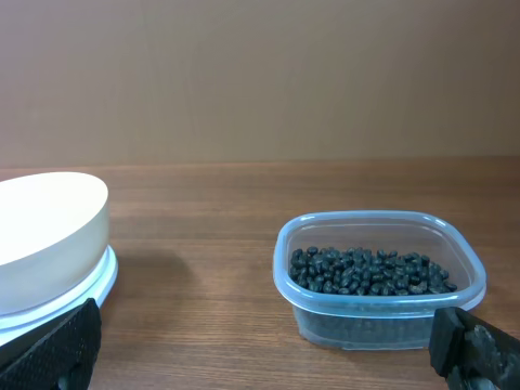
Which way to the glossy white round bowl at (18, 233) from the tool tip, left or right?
Left
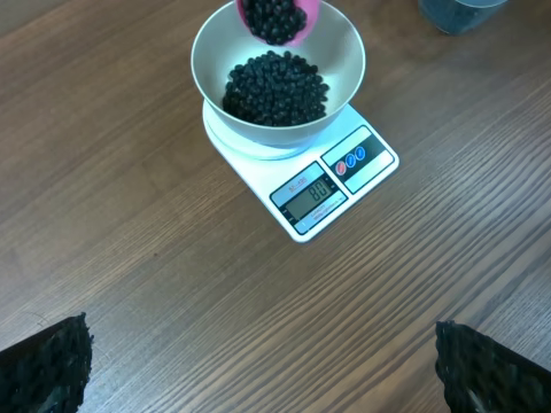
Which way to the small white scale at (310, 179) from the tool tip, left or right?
Right
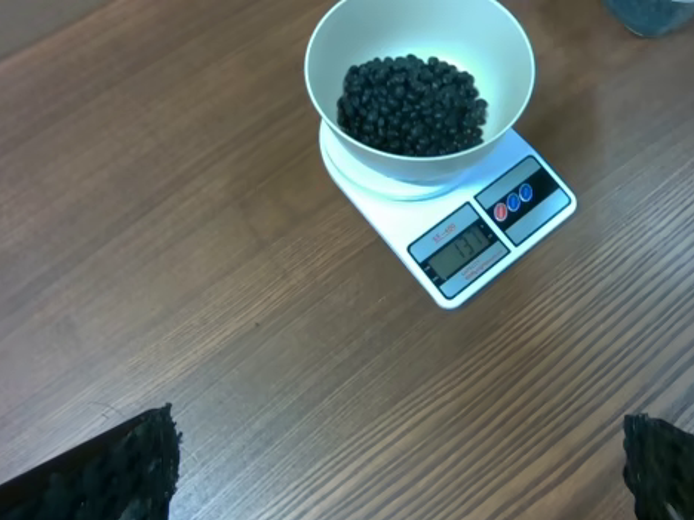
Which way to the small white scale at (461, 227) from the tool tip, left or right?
Right
